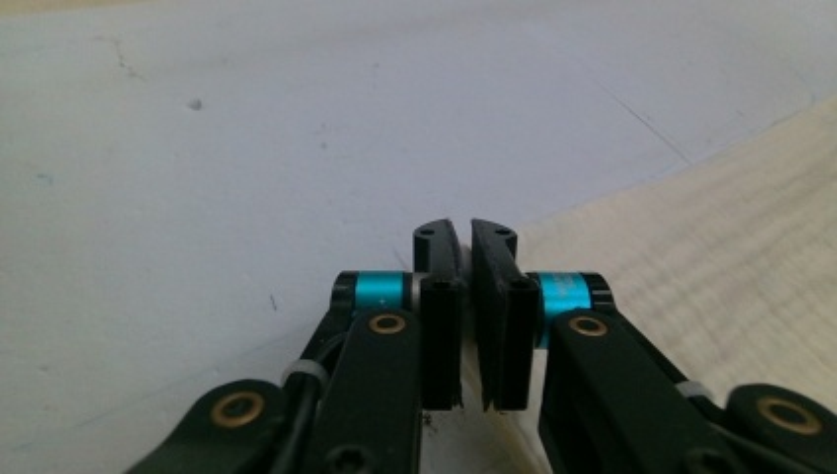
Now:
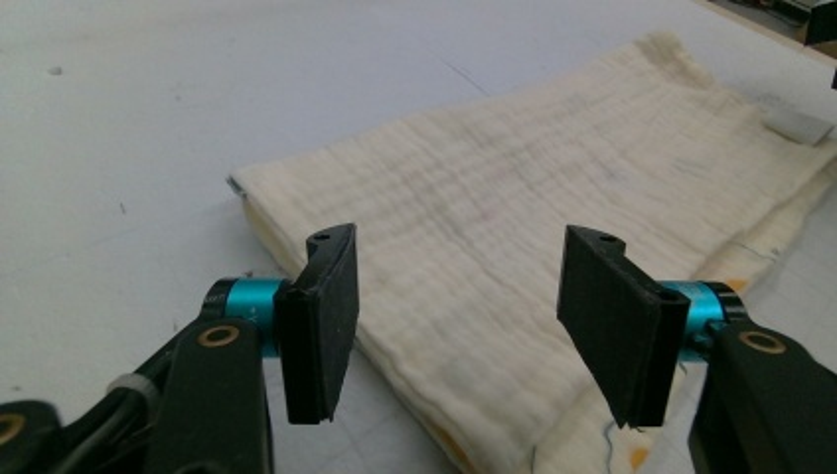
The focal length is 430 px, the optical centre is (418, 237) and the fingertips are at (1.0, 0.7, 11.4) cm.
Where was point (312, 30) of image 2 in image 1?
[462, 54]
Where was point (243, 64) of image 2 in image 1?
[391, 99]
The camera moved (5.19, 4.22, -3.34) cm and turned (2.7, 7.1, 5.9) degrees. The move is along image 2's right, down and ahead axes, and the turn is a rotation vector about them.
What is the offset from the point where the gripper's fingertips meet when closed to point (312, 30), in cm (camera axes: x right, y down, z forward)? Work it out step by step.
In image 1: (462, 54)
Lens distortion: small
Corrected for the turn = (462, 54) rotated by (-2.7, -7.1, -5.9) degrees = (391, 77)
Parallax in x = 391 - 312 = 79 px
Pixels from centre = 391 - 418 = -27 px
Depth = (focal length * move right - pixels from centre * move ahead) / parallax = (430 * 5.19 - (-27) * (-3.34)) / 79 = (2231.7 - 90.18) / 79 = 2141.52 / 79 = 27.1 cm
Right of the camera = (x - centre x) * depth / focal length = (312 - 418) * 27.1 / 430 = -6.7 cm
Down from the camera = (y - centre y) * depth / focal length = (30 - 237) * 27.1 / 430 = -13.0 cm
Offset = (right, down, depth) - fingertips = (-6.7, -13.0, 27.1) - (1.0, 0.7, 11.4) = (-7.7, -13.7, 15.7) cm
Between the fingers? no
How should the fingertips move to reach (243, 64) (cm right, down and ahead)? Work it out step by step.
In image 1: (391, 99)
Lens distortion: small
Corrected for the turn = (391, 99) rotated by (-2.7, -7.1, -5.9) degrees = (324, 125)
Parallax in x = 324 - 243 = 81 px
Pixels from centre = 324 - 418 = -94 px
Depth = (focal length * move right - pixels from centre * move ahead) / parallax = (430 * 5.19 - (-94) * (-3.34)) / 81 = (2231.7 - 313.96) / 81 = 1917.74 / 81 = 23.7 cm
Right of the camera = (x - centre x) * depth / focal length = (243 - 418) * 23.7 / 430 = -9.6 cm
Down from the camera = (y - centre y) * depth / focal length = (64 - 237) * 23.7 / 430 = -9.5 cm
Offset = (right, down, depth) - fingertips = (-9.6, -9.5, 23.7) - (1.0, 0.7, 11.4) = (-10.6, -10.2, 12.3) cm
Between the fingers? no
